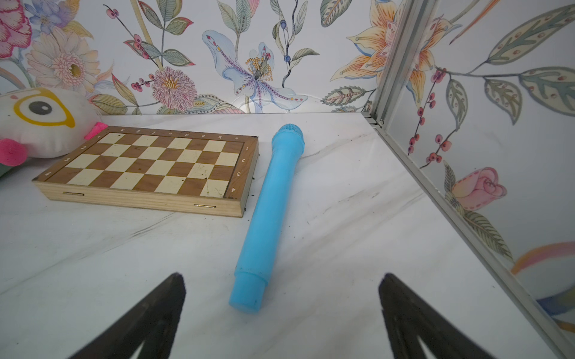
the point at (391, 16) distance from lens - 38 cm
spatial distance the point at (227, 175) to the blue cylinder @ (270, 211) - 7 cm
real distance the point at (81, 239) to the point at (488, 288) - 40 cm
